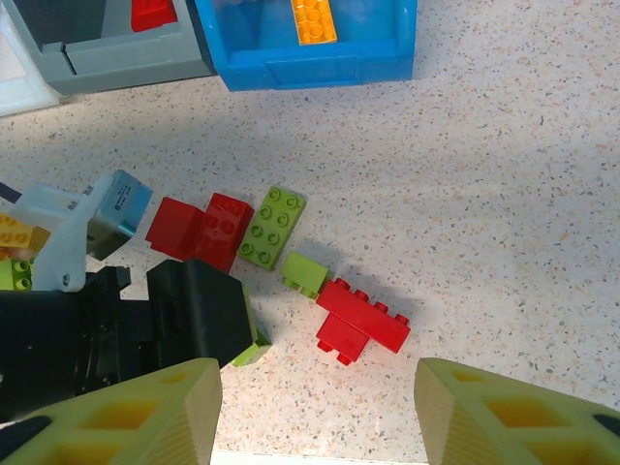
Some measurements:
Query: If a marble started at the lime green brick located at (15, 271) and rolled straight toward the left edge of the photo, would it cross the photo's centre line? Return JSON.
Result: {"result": "no"}
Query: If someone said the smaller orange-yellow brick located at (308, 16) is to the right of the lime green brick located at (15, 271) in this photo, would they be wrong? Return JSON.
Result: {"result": "no"}
